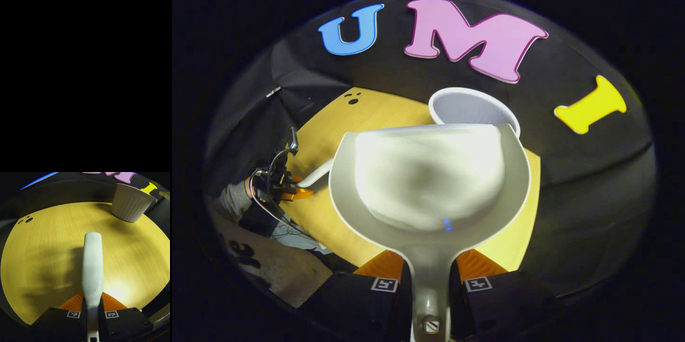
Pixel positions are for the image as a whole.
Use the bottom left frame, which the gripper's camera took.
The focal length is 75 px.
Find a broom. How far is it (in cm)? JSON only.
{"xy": [92, 266], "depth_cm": 11.7}
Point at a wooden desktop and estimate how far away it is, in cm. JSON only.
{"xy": [39, 261], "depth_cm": 18.2}
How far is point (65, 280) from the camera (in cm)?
17.7
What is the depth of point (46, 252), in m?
0.197
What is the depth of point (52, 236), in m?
0.228
